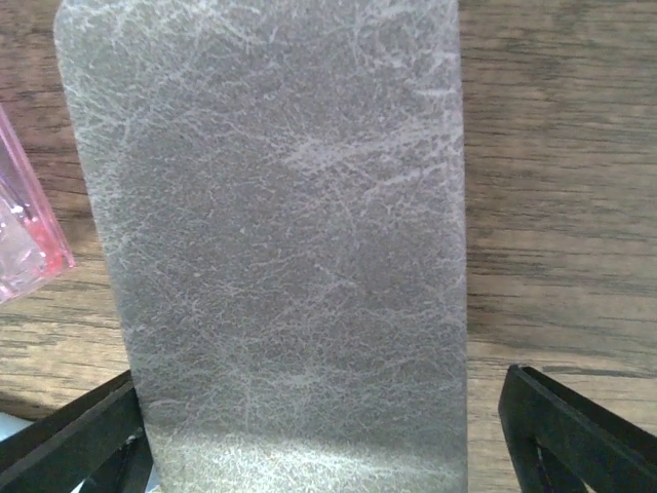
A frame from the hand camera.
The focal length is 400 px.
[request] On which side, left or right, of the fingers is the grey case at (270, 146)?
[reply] Left.
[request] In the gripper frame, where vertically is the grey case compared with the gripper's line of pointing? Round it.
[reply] Up by 0.06 metres.
